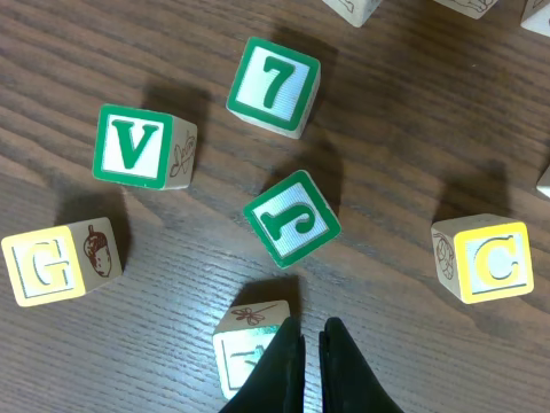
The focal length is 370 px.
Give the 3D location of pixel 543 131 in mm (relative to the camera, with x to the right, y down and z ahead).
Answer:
(126, -35, 162)

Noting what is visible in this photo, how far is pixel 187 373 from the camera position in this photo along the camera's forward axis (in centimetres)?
19.2

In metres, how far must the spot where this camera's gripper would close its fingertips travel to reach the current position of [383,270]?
0.093

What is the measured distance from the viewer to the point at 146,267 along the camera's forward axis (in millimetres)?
190

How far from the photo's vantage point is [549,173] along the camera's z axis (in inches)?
6.29

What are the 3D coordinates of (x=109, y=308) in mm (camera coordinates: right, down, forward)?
(-82, 51, 194)

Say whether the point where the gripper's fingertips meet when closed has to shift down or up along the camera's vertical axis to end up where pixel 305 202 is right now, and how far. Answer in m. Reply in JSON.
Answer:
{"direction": "up", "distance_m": 0.035}

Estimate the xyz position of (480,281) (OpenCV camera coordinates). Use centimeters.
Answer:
(8.3, 3.0, 14.2)

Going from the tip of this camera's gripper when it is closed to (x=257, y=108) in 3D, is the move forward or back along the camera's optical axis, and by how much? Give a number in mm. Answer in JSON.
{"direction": "forward", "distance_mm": 52}

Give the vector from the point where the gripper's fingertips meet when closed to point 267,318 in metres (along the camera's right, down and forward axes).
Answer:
(-0.011, 0.015, 0.068)

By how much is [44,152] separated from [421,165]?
0.182 m

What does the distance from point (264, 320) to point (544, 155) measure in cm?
15.0

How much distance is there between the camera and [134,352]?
19.4 cm

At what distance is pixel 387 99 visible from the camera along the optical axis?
170mm

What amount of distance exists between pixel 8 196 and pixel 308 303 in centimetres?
15.7

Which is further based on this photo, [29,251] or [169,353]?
[169,353]

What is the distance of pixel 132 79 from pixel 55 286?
0.322ft

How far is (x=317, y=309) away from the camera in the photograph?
18.1 centimetres

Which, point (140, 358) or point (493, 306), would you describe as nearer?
point (493, 306)

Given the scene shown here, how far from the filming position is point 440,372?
0.177m

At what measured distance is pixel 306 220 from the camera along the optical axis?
14.8 centimetres

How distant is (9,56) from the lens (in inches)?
7.44

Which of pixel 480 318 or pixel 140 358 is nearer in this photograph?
pixel 480 318

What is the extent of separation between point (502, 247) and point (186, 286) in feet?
0.473

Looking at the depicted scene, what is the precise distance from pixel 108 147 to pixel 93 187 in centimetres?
4.4
